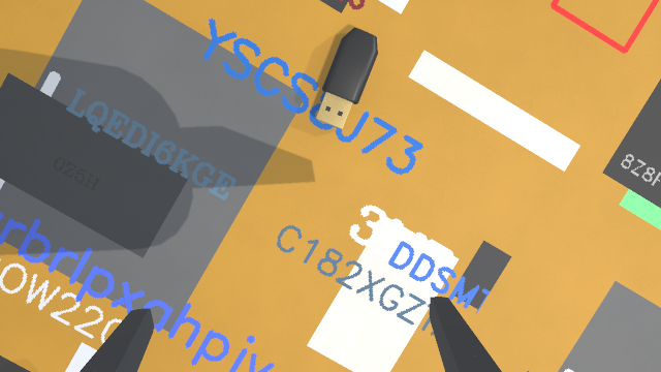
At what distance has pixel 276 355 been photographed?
0.22 m

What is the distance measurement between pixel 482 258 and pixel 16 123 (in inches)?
8.17

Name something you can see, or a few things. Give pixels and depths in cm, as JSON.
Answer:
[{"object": "plug", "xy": [347, 76], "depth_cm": 20.3}]

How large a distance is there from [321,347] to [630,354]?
139 mm

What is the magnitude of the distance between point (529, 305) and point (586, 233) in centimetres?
4.0

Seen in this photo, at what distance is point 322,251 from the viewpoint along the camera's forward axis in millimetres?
217

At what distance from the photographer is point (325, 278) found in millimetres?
218

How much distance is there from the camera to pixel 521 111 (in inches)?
8.43

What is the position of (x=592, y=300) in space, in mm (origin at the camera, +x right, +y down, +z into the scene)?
(116, 51, 222)

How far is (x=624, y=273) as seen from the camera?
0.22m

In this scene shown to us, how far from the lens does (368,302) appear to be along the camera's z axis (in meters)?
0.22

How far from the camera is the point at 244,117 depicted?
0.21m

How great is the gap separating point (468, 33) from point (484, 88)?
24mm

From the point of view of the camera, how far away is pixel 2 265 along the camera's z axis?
0.701ft

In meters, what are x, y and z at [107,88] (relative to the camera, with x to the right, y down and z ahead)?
(-0.093, -0.041, 0.209)
